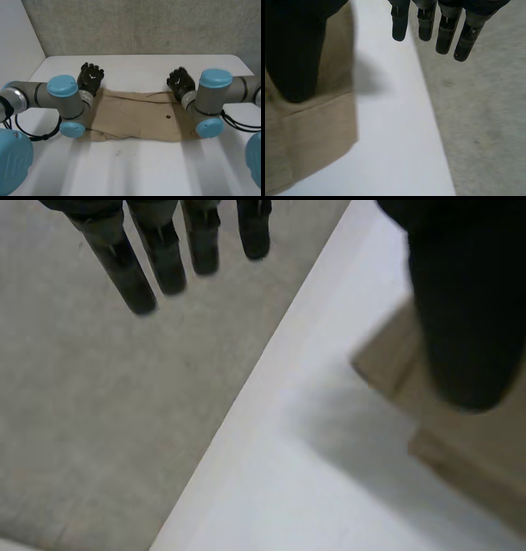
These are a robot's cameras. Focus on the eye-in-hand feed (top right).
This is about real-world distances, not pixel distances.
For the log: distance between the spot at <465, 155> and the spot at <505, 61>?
Around 307 mm, point to point.
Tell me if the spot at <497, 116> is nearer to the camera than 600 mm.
yes
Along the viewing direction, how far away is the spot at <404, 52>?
Around 470 mm.
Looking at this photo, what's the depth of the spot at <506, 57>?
It's about 448 mm away.
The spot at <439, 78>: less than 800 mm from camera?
yes
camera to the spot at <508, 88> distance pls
The depth is 451 mm.
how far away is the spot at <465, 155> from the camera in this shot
Approximately 512 mm.
